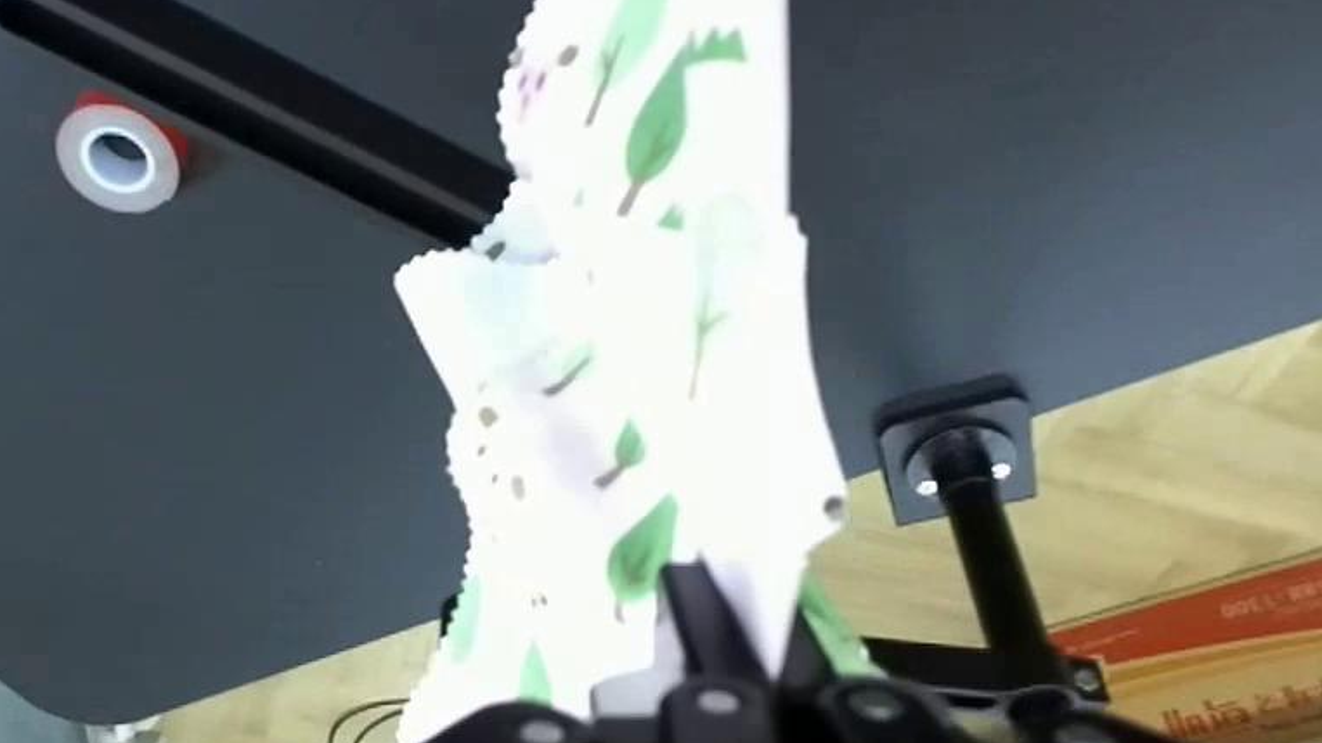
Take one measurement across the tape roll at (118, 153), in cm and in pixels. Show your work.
Real span ~ 5.4 cm
Edge pixels: (60, 130), (177, 189)
Apparent span = sqrt((177 - 60)**2 + (189 - 130)**2) = 131 px
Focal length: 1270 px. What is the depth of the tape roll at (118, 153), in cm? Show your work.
Depth = focal length * real span / apparent span = 1270 * 5.4 / 131 = 52.4 cm
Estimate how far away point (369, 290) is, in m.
0.626
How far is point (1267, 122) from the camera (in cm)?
54.9
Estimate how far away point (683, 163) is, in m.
0.167
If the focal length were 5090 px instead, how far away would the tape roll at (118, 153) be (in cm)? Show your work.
Depth = focal length * real span / apparent span = 5090 * 5.4 / 131 = 209.8 cm
